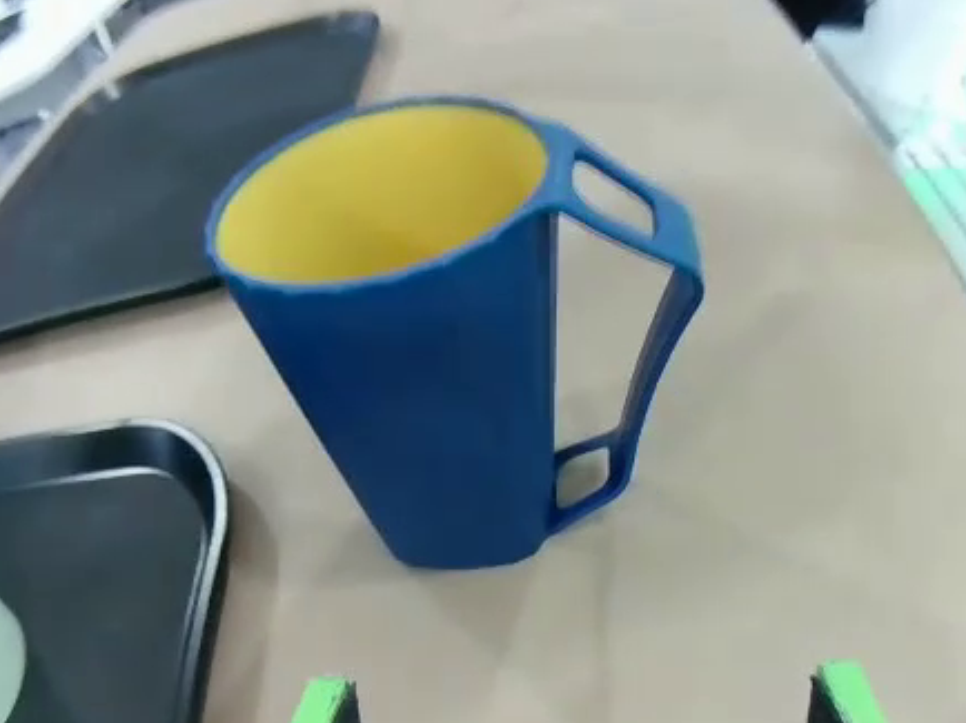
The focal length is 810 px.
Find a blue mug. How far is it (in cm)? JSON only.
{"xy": [417, 365], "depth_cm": 16.1}
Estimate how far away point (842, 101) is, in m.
0.404
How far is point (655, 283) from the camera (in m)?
0.315
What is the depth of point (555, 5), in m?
0.524
